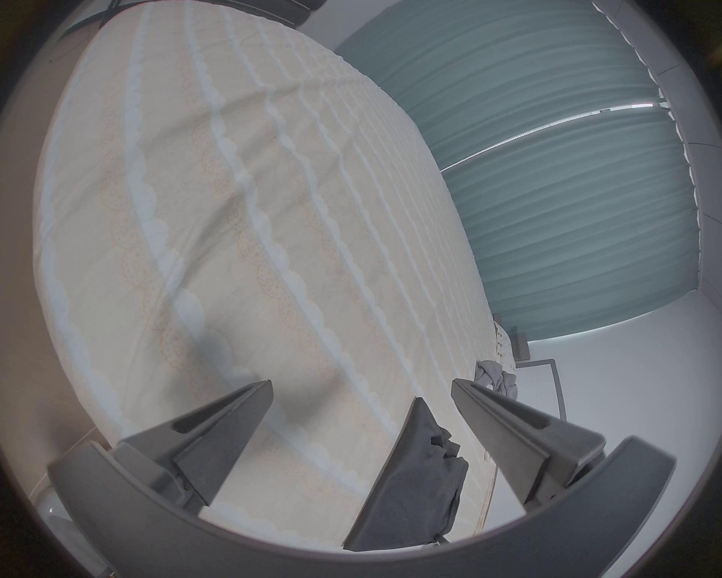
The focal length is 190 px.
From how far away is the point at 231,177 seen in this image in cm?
12.1

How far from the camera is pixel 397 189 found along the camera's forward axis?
1.218 ft

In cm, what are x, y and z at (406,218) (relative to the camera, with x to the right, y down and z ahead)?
(9.2, -14.0, 36.7)

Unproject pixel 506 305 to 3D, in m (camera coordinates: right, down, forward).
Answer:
(1.310, 0.143, 1.485)

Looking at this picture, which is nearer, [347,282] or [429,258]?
[347,282]

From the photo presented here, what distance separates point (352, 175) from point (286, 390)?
27.0 centimetres

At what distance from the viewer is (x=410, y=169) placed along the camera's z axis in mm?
500

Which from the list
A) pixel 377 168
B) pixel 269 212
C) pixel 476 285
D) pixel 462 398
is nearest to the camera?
pixel 462 398

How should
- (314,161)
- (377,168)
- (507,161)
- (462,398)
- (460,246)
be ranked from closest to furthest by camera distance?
(462,398), (314,161), (377,168), (460,246), (507,161)

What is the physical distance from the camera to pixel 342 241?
20.9cm

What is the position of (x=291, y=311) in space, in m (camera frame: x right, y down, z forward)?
(-0.053, 0.017, 0.146)

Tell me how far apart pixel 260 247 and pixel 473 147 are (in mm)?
1662

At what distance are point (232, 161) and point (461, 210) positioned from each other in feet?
5.316

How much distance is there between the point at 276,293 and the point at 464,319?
0.567 m

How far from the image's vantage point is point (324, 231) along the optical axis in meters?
0.192

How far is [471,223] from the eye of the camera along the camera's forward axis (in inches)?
53.84

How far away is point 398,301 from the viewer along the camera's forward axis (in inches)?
10.58

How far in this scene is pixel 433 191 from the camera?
67.3 centimetres

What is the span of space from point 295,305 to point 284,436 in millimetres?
99

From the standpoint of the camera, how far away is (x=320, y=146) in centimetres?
21.1

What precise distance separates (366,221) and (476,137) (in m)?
1.536

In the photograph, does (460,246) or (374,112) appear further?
(460,246)

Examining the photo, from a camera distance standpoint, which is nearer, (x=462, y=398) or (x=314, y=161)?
(x=462, y=398)
